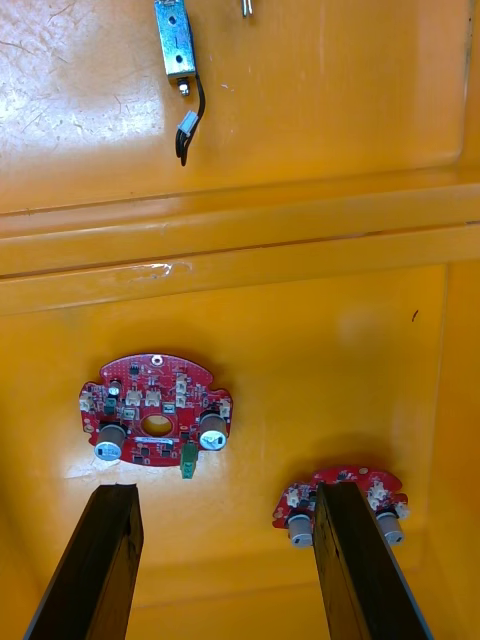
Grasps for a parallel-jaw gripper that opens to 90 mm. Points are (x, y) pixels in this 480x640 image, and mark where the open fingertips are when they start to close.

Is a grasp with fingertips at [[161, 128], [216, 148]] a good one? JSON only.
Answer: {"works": true}

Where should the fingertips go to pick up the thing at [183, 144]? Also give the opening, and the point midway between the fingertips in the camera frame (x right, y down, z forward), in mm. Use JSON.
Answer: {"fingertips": [[158, 131], [216, 153]], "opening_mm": 28, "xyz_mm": [-20, -77, 181]}

